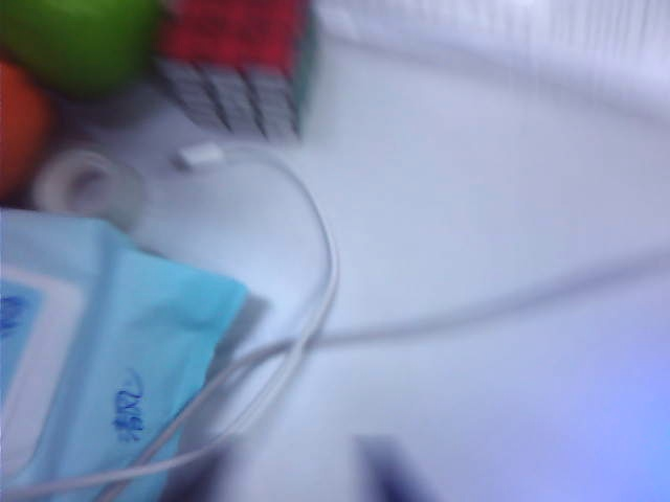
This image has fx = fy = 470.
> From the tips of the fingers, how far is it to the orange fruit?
0.204 m
